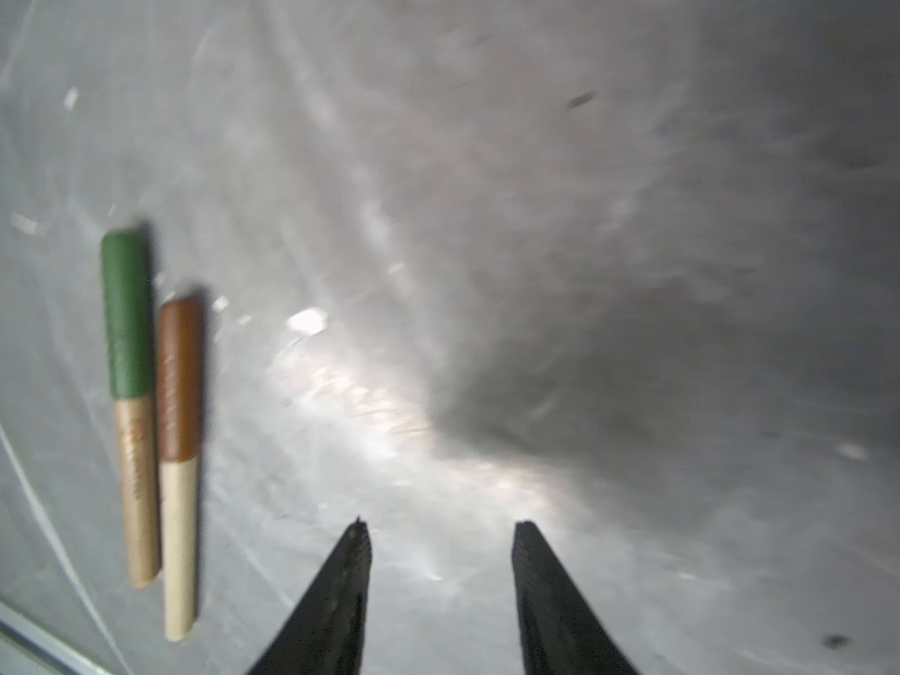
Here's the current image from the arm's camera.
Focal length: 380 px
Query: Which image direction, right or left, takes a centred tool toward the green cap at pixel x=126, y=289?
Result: Left.
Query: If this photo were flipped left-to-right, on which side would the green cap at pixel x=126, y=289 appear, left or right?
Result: Right.
